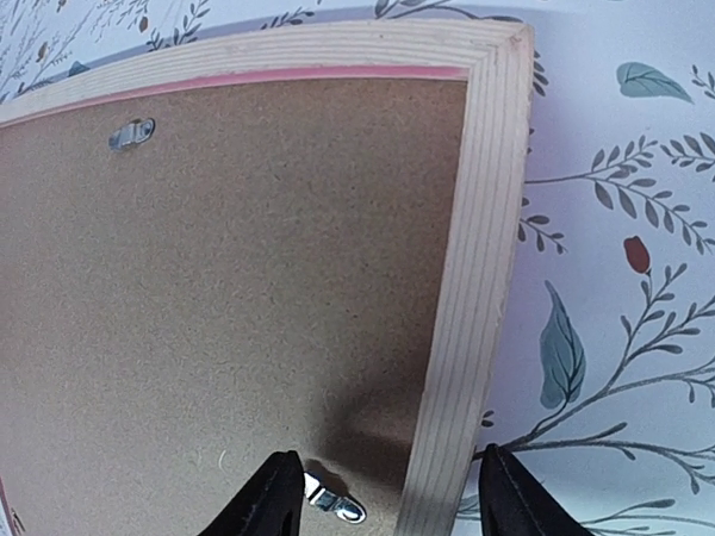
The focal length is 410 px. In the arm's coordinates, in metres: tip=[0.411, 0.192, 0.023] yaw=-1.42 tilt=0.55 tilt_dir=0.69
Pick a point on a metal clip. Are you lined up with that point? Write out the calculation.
Metal clip: at (346, 508)
Where the gripper would land: (395, 459)
Offset right in the image ~ -0.015 m
Offset up in the image ~ -0.018 m
Image right, in the arm's axes = (cos(yaw), sin(yaw)) = (cos(-1.42), sin(-1.42)) = (0.150, -0.989)
Image up, in the arm's axes = (-sin(yaw), cos(yaw)) = (0.989, 0.150)
Move = offset right * image right + offset up * image up = -0.015 * (0.150, -0.989) + (-0.018) * (0.989, 0.150) = (-0.020, 0.012) m
New position = tip + move = (0.411, 0.192) + (-0.020, 0.012) = (0.391, 0.204) m
Distance to move = sqrt((-0.020)**2 + 0.012**2) = 0.023 m
Lined up (within 0.02 m)? 0.023 >= 0.02, so no
